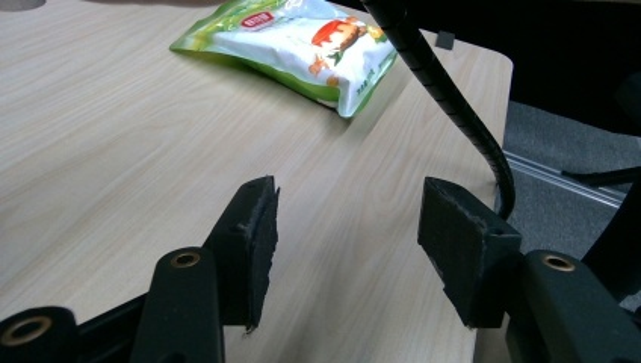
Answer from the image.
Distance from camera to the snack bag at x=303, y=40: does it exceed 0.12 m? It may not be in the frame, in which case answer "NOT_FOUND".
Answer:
yes
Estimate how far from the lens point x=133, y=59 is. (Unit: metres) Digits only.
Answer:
0.303
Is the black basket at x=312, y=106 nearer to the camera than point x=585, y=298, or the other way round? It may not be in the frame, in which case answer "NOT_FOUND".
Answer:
NOT_FOUND
